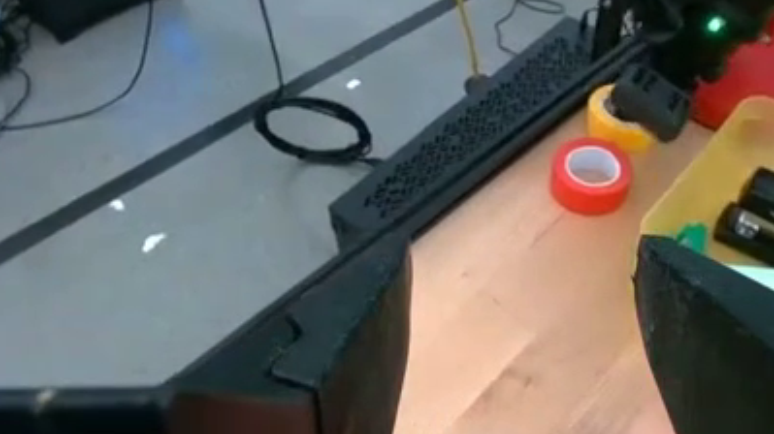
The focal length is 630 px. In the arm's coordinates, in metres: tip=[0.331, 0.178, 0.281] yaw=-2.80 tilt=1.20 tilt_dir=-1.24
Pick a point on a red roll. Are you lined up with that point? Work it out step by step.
Red roll: at (592, 167)
Where the gripper would land if it went straight down: below the picture
Error right in the picture ≈ 0.098 m
Error up in the picture ≈ 0.286 m
Picture right, in the arm's axes = (cos(yaw), sin(yaw)) = (cos(-2.80), sin(-2.80)) = (-0.942, -0.335)
Picture up, in the arm's axes = (-sin(yaw), cos(yaw)) = (0.335, -0.942)
Move = error right · picture right + error up · picture up = 0.098 · (-0.942, -0.335) + 0.286 · (0.335, -0.942) = (0.003, -0.302) m
New position = tip + move = (0.331, 0.178) + (0.003, -0.302) = (0.334, -0.124) m
Length of the move = √(0.003² + (-0.302)²) = 0.302 m
Lined up (within 0.02 m)? 0.302 ≥ 0.02, so no
